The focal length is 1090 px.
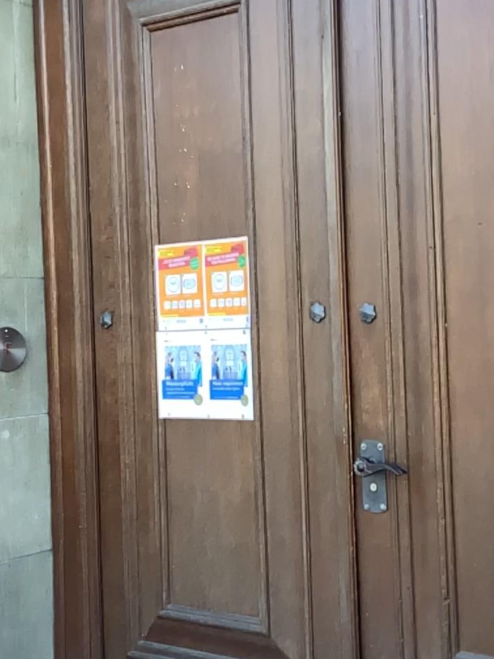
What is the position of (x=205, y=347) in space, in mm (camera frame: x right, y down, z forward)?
(-141, 60, 3710)

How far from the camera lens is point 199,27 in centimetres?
369

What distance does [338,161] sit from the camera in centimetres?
334

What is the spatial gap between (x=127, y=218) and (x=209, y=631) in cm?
145

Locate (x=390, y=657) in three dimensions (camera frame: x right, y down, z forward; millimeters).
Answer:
(431, 983, 3277)

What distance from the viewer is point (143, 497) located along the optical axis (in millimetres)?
3922

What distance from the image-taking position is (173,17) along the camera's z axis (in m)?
3.76

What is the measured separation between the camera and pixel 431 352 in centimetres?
315

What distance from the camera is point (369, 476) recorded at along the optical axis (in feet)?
10.8

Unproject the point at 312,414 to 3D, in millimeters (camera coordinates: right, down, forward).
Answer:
(208, 267, 3442)

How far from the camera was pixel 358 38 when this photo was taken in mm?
3280

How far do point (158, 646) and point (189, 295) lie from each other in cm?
122

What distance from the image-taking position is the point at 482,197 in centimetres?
304

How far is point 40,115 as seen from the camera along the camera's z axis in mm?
4137
